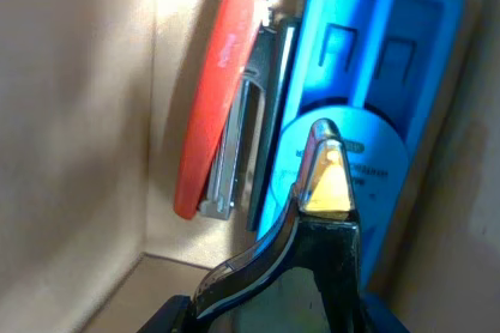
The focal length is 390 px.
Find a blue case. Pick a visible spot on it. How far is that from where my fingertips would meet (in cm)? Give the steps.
Where the fingertips would meet: at (262, 318), depth ~ 9.5 cm
Blue case: at (381, 18), depth ~ 13.6 cm
Ahead = object depth - fingertip depth = 13.6 - 9.5 = 4.1 cm
Right of the fingertips ~ 4.1 cm
Down from the fingertips ~ -9.0 cm
Total distance = sqrt(ahead**2 + right**2 + down**2) = sqrt(4.1**2 + 4.1**2 + (-9.0)**2) = 10.7 cm
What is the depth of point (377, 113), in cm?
14.5
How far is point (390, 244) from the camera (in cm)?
18.3
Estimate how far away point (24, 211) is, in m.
0.113
